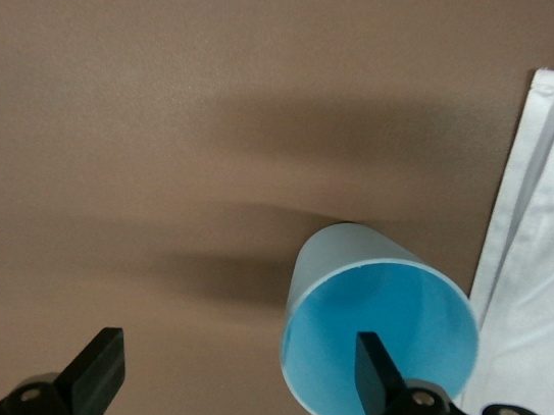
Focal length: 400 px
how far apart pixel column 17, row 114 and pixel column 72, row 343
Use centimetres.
14.3 cm.

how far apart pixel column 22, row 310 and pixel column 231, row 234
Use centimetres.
14.1 cm.

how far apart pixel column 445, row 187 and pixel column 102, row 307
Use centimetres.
21.5 cm.

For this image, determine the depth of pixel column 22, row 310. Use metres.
0.241 m.

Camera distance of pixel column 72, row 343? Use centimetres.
24.7 cm.

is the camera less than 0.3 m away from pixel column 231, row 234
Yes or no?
Yes.

